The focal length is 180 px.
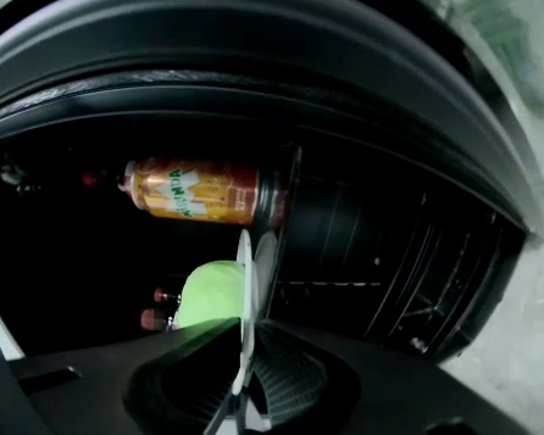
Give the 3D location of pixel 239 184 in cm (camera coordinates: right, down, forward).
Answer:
(-2.5, -2.7, 14.4)

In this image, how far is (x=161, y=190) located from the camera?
13.3 centimetres

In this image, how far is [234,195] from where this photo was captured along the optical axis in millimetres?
145

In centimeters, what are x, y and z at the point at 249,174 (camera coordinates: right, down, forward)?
(-1.8, -3.5, 14.7)

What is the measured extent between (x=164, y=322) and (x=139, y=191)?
0.236m

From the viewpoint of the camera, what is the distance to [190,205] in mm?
142

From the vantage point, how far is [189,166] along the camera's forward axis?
0.451 ft

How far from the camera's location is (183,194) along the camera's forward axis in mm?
137

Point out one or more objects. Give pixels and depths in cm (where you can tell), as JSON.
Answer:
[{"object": "plate", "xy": [246, 278]}, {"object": "orange can", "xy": [199, 191], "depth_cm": 13.9}, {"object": "cabbage", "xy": [210, 288]}]

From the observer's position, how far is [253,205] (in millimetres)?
151

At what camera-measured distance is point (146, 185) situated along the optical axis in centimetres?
13.1

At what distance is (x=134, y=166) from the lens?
0.133 meters
